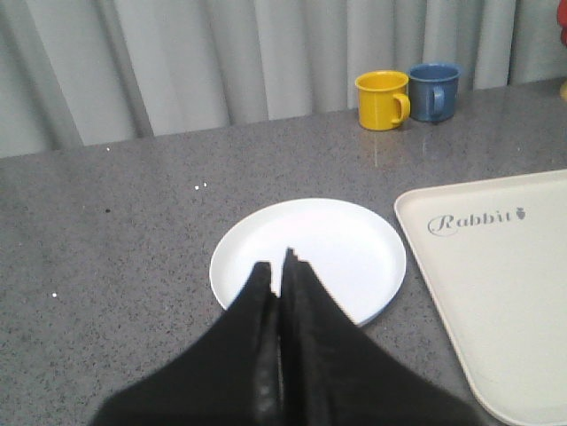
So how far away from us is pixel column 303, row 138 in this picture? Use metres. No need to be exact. Seen from the camera, pixel column 303, row 138 lies at a depth of 0.66 m.
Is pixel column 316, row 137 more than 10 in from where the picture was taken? Yes.
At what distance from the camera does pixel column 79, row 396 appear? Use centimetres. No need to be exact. The range from the camera to pixel column 79, row 396 is 34 cm.
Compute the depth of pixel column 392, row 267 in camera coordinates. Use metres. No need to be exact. In camera coordinates, pixel column 392, row 267 has a depth of 0.40 m.
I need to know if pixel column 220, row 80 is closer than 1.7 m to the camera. Yes.
